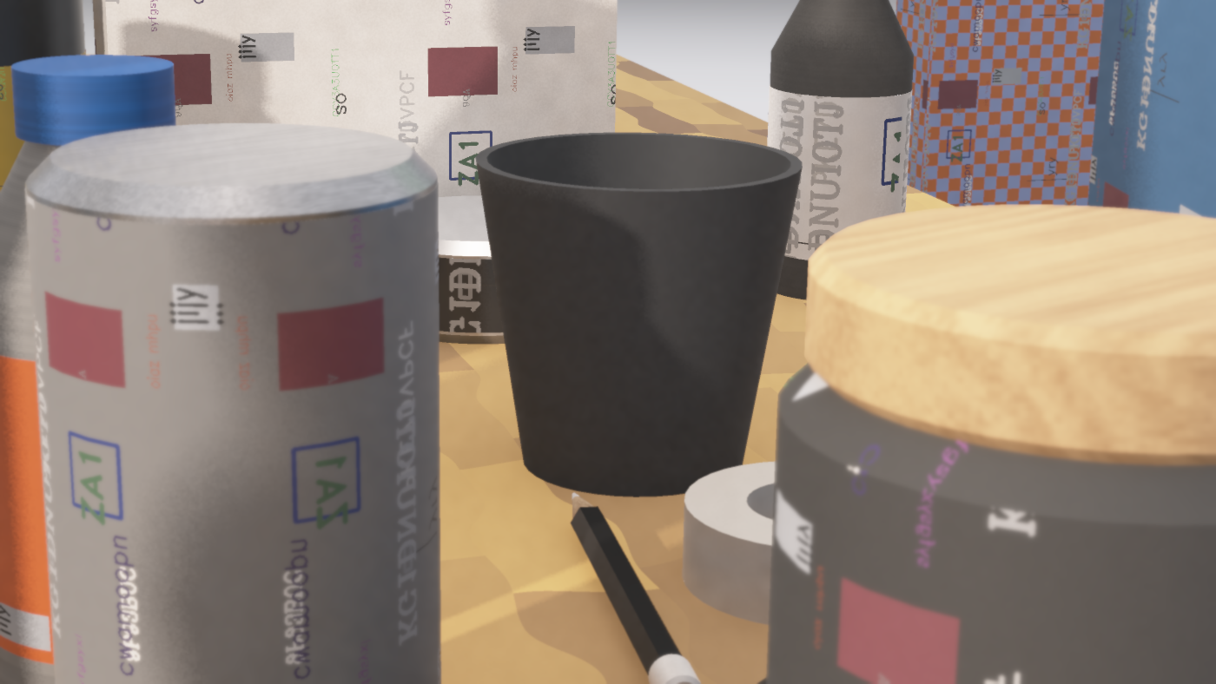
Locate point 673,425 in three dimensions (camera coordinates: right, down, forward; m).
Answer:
(0.017, 0.022, 0.525)

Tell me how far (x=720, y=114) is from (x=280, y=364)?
0.864 m

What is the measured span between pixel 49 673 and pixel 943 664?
221 millimetres

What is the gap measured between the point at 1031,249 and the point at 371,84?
19.58 inches

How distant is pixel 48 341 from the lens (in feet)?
1.042

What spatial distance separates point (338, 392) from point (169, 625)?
1.79 inches

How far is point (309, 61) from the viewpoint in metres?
0.716

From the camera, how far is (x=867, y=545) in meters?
0.233

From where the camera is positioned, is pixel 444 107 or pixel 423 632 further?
pixel 444 107

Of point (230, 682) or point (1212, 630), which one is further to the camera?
point (230, 682)

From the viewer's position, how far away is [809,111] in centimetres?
72.1

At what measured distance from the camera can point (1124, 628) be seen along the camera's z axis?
0.722 feet

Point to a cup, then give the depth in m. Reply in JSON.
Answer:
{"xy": [635, 299], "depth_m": 0.509}

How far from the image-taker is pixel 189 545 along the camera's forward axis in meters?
0.312

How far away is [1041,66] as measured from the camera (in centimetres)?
261.0

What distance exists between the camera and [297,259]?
0.996 ft

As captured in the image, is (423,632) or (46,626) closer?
(423,632)

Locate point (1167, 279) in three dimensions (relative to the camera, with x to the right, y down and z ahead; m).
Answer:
(0.066, -0.007, 0.240)
